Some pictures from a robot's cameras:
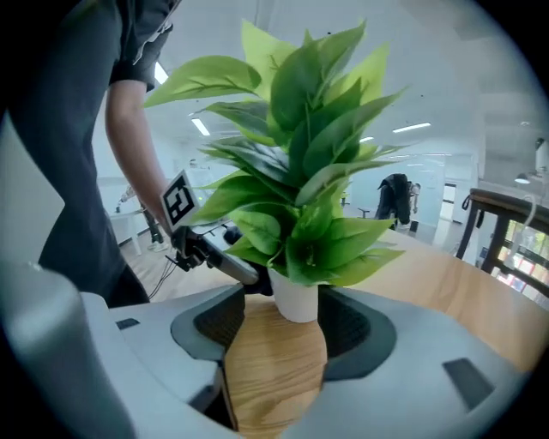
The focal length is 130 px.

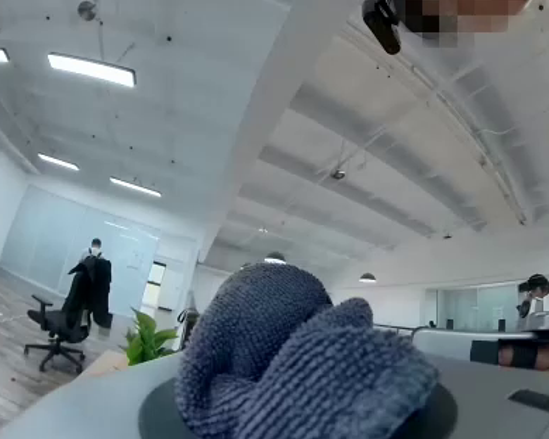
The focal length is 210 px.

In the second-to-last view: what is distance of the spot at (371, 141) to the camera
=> 375.1 centimeters
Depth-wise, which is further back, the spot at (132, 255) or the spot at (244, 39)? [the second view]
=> the spot at (132, 255)
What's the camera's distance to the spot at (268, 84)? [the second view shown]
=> 98.4 centimeters
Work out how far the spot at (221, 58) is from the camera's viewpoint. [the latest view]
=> 216.4 centimeters
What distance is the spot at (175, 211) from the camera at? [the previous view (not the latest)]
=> 16.8 centimeters
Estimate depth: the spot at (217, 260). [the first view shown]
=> 16.9 centimeters
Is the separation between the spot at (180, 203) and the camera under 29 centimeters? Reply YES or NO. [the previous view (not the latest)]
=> YES
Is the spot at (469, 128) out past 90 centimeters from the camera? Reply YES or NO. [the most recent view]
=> YES
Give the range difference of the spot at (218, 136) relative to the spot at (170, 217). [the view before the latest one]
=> 392.3 centimeters
